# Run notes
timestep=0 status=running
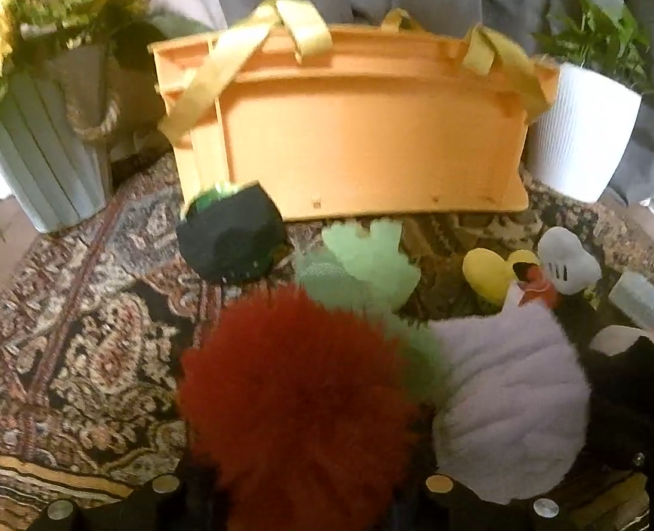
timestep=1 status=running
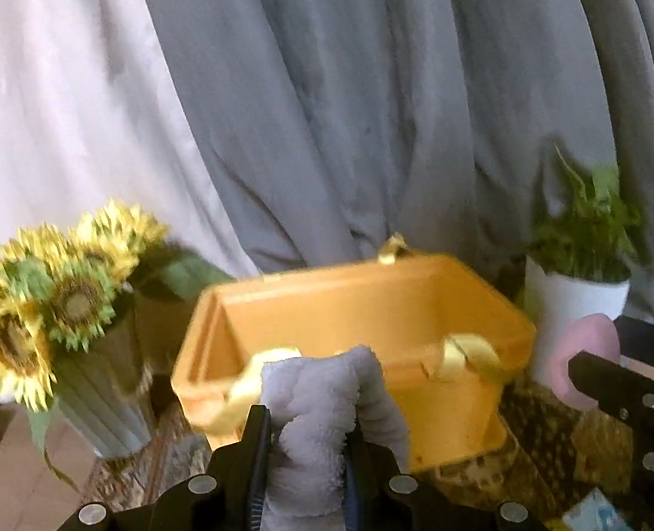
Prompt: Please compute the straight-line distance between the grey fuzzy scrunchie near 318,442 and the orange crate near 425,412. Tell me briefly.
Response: Just about 22.6 cm.

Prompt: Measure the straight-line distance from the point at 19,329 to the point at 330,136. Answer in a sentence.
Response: That's roughly 35.9 cm.

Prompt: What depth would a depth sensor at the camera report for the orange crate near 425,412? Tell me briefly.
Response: Maybe 28.5 cm.

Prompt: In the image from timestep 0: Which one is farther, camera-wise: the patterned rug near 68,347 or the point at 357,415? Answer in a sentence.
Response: I'd go with the patterned rug near 68,347.

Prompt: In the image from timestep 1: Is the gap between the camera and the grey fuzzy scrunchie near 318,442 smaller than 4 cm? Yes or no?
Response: no

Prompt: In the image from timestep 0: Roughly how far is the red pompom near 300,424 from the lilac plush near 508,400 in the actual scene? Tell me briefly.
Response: Just about 7.2 cm.

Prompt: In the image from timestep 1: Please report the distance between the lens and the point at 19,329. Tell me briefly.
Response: Roughly 20.0 cm from the viewpoint.

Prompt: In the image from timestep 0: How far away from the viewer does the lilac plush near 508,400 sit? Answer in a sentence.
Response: It's about 10.4 cm away.

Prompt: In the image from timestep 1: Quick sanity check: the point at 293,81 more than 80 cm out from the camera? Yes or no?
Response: no

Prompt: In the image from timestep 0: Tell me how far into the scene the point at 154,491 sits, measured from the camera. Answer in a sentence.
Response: It's roughly 6.2 cm from the lens.

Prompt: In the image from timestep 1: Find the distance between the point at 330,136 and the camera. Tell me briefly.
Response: 40.0 cm from the camera.

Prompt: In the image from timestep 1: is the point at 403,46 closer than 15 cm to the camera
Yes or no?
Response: no

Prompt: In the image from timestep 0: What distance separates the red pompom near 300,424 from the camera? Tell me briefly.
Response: Roughly 7.5 cm from the viewpoint.

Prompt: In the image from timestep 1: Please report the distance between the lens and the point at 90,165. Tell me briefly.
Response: Roughly 38.3 cm.

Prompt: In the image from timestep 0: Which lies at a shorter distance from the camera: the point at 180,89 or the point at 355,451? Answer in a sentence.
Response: That would be the point at 355,451.

